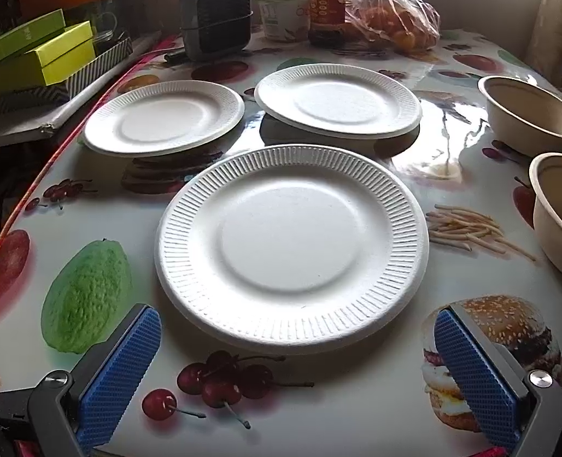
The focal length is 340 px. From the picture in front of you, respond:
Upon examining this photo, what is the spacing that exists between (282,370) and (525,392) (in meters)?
0.12

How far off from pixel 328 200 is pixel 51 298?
214mm

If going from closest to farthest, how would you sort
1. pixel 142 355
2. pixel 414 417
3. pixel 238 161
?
1. pixel 142 355
2. pixel 414 417
3. pixel 238 161

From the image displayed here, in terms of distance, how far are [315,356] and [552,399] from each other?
0.406 feet

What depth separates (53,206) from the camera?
0.26m

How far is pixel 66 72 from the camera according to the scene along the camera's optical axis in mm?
457

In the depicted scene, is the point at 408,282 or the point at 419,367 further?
the point at 408,282

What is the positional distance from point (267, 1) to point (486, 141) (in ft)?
1.36

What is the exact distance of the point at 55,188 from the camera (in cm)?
27.4

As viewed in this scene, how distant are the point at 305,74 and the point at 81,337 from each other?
1.162 ft

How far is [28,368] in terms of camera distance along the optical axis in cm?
15.6

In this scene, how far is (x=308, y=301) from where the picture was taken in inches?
7.31

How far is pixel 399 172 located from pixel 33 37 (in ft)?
1.95

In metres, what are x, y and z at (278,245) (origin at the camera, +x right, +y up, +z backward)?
(-0.002, -0.011, -0.216)

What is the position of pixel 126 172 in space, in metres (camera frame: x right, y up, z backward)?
(-0.142, 0.050, -0.283)

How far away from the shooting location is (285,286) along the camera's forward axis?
19.4 cm

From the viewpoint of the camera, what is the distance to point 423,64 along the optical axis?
448mm

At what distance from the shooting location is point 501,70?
0.44 m

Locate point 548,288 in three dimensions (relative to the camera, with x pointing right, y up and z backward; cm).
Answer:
(18.0, -4.4, -17.3)

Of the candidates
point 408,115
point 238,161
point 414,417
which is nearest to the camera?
point 414,417

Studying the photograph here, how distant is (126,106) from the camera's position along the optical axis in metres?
0.35

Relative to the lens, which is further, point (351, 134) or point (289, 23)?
point (289, 23)

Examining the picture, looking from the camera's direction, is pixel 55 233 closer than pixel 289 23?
Yes
